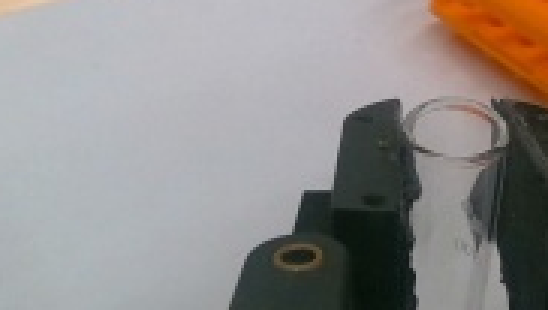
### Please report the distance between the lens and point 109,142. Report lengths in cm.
30.2 cm.

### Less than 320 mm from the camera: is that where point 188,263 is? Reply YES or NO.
YES.

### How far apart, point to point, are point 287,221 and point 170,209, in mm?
47 mm.

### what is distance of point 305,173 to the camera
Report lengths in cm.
28.6 cm.

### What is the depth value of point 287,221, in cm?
26.7 cm.

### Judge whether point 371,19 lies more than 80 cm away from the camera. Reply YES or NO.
NO.

